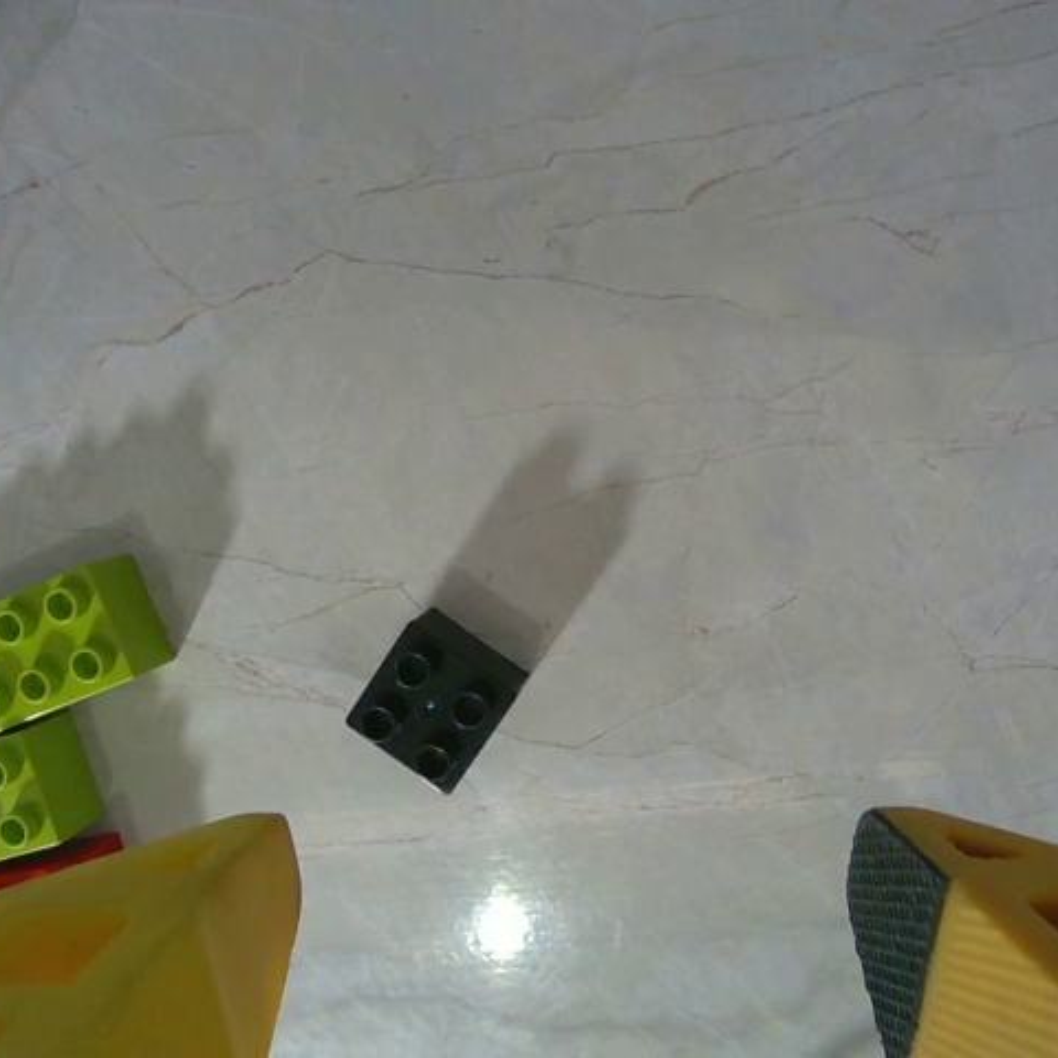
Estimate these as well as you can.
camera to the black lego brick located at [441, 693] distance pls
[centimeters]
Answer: About 20.7 centimeters.
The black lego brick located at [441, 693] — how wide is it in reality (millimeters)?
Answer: About 30 millimeters.
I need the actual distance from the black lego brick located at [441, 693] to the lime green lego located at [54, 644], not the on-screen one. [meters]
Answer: About 0.102 meters.
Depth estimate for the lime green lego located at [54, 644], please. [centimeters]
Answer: About 21.9 centimeters.
